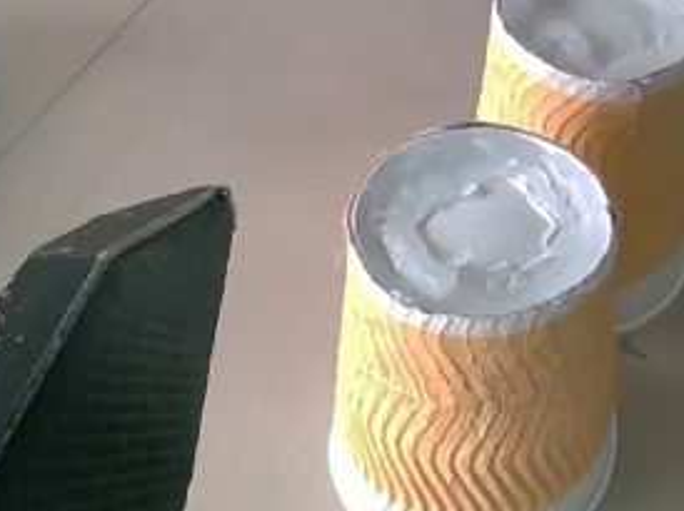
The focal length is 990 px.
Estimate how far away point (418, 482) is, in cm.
20.9
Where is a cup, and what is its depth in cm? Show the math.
Location: (473, 429)
Edge pixels: (340, 340), (614, 362)
Size in the image = sqrt((614 - 340)^2 + (362 - 340)^2) = 275 px
Actual size ≈ 5.8 cm
Distance = focal length * actual size / size in the image = 990 * 5.8 / 275 = 20.9 cm
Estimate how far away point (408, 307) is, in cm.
18.2
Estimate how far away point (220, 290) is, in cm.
9.8
